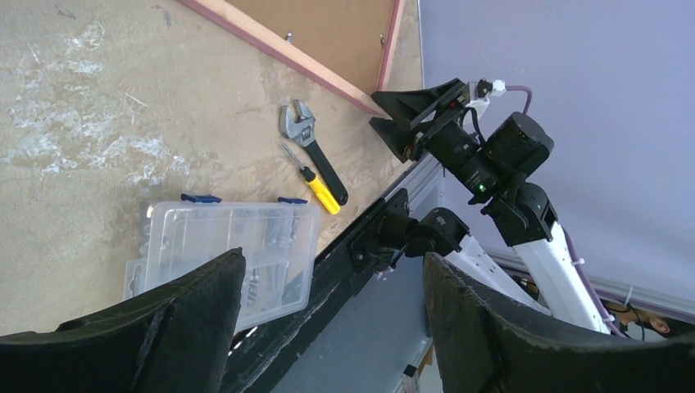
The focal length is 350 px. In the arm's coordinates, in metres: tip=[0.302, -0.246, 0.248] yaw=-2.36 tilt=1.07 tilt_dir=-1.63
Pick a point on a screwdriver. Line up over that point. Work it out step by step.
Screwdriver: at (312, 180)
Going straight down, the gripper lands at: (110, 191)
Error right in the image ≈ 0.231 m
Error up in the image ≈ -0.021 m, after correcting for the viewing angle (in raw pixels, the point is above the landing spot)
Image right, in the arm's axes = (cos(yaw), sin(yaw)) = (cos(-2.36), sin(-2.36)) = (-0.710, -0.704)
Image up, in the arm's axes = (-sin(yaw), cos(yaw)) = (0.704, -0.710)
Move = error right · image right + error up · image up = 0.231 · (-0.710, -0.704) + (-0.021) · (0.704, -0.710) = (-0.179, -0.148) m
Target = tip + move = (0.302, -0.246) + (-0.179, -0.148) = (0.123, -0.394) m
Length of the move = √((-0.179)² + (-0.148)²) = 0.232 m
Lined up to begin with (within 0.02 m)? 0.232 ≥ 0.02, so no
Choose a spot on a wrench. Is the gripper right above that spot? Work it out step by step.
Wrench: at (295, 126)
Going straight down, the gripper lands at: (110, 191)
Error right in the image ≈ 0.200 m
Error up in the image ≈ 0.050 m
Image right, in the arm's axes = (cos(yaw), sin(yaw)) = (cos(-2.36), sin(-2.36)) = (-0.710, -0.704)
Image up, in the arm's axes = (-sin(yaw), cos(yaw)) = (0.704, -0.710)
Move = error right · image right + error up · image up = 0.200 · (-0.710, -0.704) + 0.050 · (0.704, -0.710) = (-0.107, -0.176) m
Target = tip + move = (0.302, -0.246) + (-0.107, -0.176) = (0.195, -0.422) m
Length of the move = √((-0.107)² + (-0.176)²) = 0.206 m
Lined up (within 0.02 m)? 0.206 ≥ 0.02, so no
